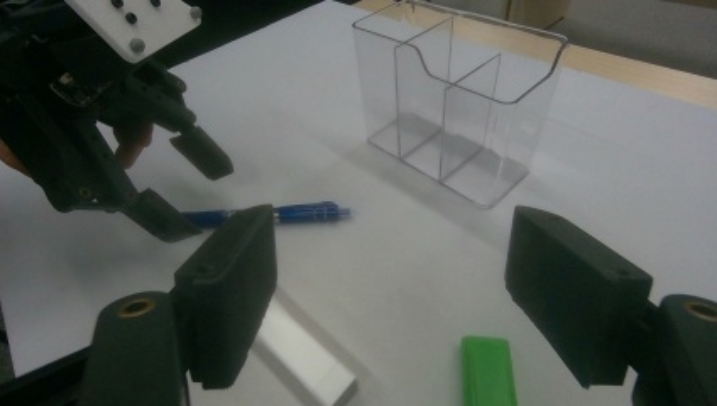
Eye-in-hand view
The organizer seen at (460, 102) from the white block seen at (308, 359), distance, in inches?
6.5 in.
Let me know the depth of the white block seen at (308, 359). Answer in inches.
7.1 in.
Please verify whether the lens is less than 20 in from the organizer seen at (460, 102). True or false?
True.
